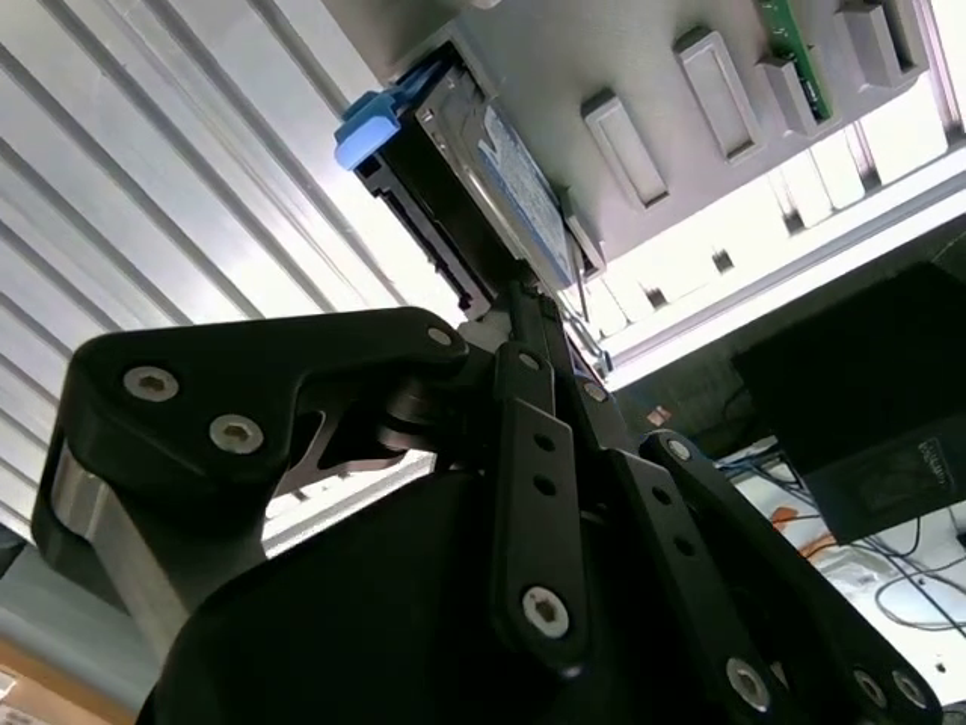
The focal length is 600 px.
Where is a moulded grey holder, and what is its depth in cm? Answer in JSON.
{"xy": [702, 53], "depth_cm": 25.6}
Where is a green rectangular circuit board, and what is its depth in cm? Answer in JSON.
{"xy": [787, 41], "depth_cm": 24.6}
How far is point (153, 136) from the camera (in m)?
0.299
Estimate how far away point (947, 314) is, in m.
1.028
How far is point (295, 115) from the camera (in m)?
0.291
